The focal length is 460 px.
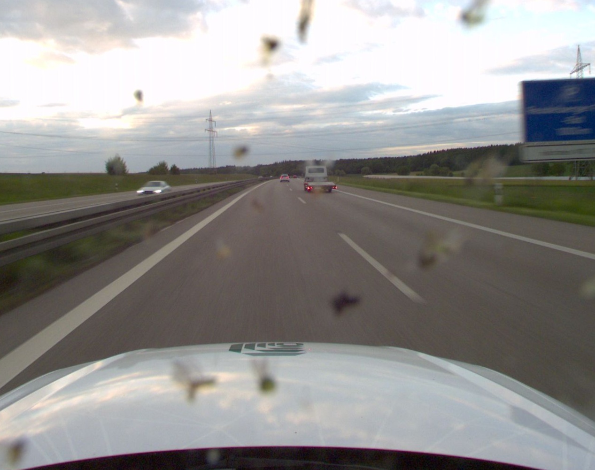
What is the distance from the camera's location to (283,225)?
1370 cm

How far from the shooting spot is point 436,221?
14.2 meters

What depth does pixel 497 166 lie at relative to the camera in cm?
1930

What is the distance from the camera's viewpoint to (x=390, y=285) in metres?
6.44

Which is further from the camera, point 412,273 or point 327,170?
point 327,170

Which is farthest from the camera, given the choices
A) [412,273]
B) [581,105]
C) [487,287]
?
[581,105]

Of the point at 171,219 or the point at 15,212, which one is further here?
the point at 15,212

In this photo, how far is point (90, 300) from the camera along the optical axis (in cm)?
558

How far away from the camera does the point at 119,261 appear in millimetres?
8106

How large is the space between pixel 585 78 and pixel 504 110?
319 cm

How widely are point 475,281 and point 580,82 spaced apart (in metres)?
15.9

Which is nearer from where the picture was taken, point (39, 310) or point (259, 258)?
point (39, 310)

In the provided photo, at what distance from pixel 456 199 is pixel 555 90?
6471 millimetres

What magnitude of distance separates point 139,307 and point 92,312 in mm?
520

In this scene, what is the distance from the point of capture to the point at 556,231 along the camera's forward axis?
465 inches

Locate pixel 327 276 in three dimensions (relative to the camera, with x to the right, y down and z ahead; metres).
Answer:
(0.40, 0.58, 6.98)

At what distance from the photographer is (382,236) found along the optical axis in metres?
11.1

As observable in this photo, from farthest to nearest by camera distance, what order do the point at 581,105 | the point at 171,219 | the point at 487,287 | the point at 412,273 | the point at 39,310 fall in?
1. the point at 581,105
2. the point at 171,219
3. the point at 412,273
4. the point at 487,287
5. the point at 39,310

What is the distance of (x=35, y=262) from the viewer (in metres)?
7.37

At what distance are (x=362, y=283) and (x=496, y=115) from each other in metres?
15.3

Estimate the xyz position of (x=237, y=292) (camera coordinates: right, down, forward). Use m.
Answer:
(-0.81, 0.72, 6.04)

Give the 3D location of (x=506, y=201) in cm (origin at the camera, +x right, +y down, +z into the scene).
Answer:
(823, -139, 1890)

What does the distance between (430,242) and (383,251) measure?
5.77 feet
